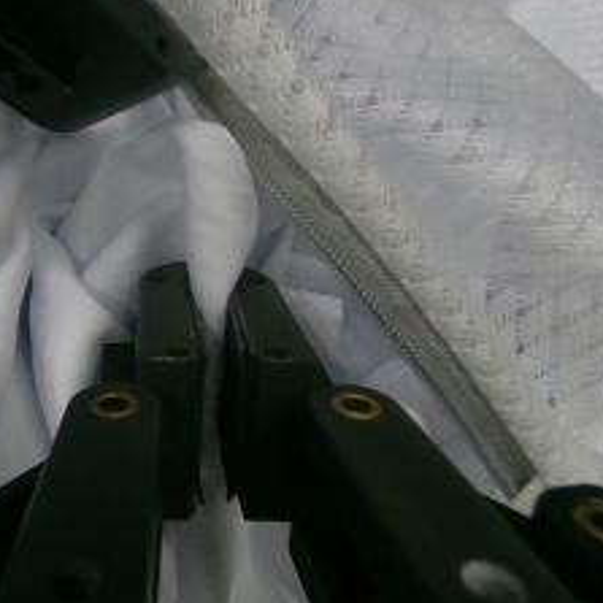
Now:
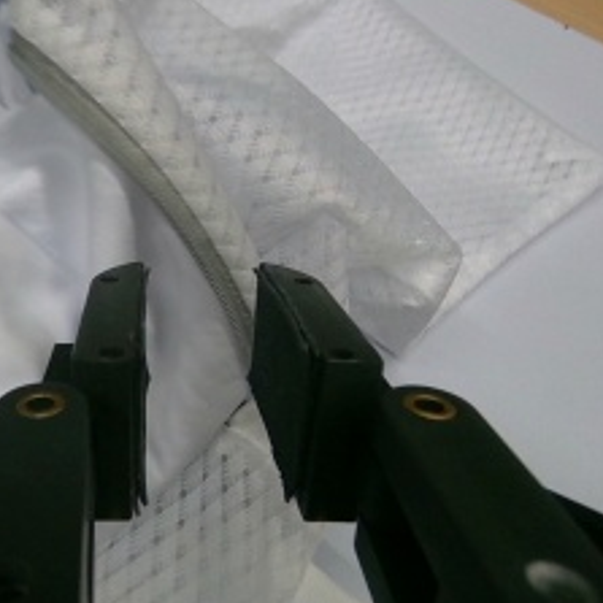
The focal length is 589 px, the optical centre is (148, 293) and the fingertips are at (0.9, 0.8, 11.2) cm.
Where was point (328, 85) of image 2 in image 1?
[570, 60]
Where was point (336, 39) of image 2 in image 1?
[578, 2]
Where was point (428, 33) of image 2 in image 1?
out of view
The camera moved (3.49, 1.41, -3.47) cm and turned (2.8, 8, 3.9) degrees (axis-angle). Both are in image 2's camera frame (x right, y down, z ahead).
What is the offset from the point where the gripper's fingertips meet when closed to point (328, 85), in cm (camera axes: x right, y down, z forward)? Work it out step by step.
In image 1: (570, 60)
Lens distortion: small
Corrected for the turn = (570, 60) rotated by (-2.8, -8, -3.9) degrees = (436, 87)
Disparity in x = 436 - 328 = 108 px
Pixels from centre = 436 - 148 = 288 px
Depth = (focal length * move right - pixels from centre * move ahead) / disparity = (589 * 3.49 - 288 * (-3.47)) / 108 = (2055.61 - (-999.36)) / 108 = 3054.97 / 108 = 28.3 cm
Right of the camera = (x - centre x) * depth / focal length = (328 - 148) * 28.3 / 589 = 8.6 cm
Down from the camera = (y - centre y) * depth / focal length = (85 - 293) * 28.3 / 589 = -10.0 cm
From the fingertips = (right, down, depth) - fingertips = (8.6, -10.0, 28.3) - (0.9, 0.8, 11.2) = (7.7, -10.8, 17.1) cm
Between the fingers? no
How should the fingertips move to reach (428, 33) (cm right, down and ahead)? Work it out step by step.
In image 1: out of view, so can't triangulate
Estimated depth ≈ 29.4 cm
Right of the camera ≈ 14.1 cm
Down from the camera ≈ -13.1 cm
From the fingertips = (right, down, depth) - fingertips = (14.1, -13.1, 29.4) - (0.9, 0.8, 11.2) = (13.2, -13.9, 18.2) cm
Between the fingers? no
